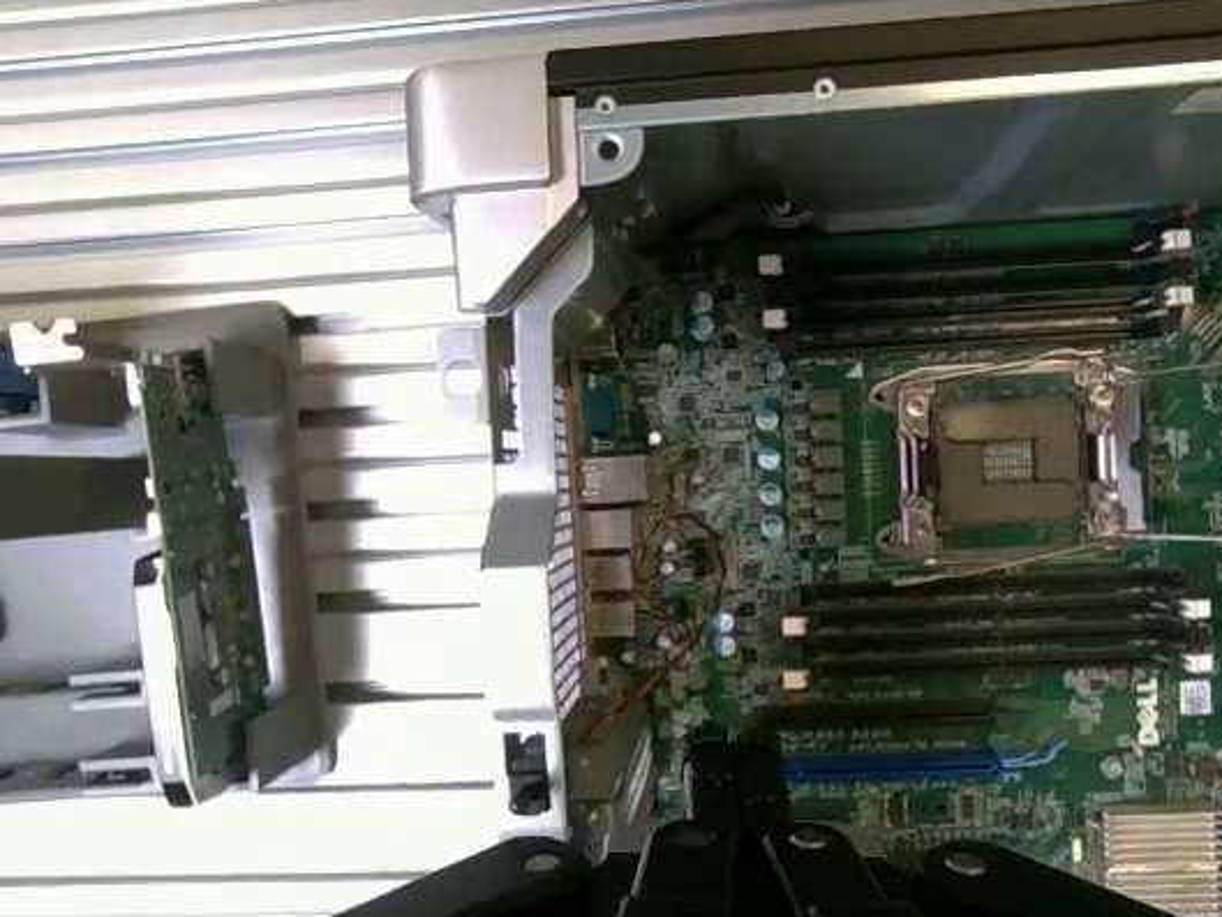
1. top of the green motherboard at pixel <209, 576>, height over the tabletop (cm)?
about 8 centimeters
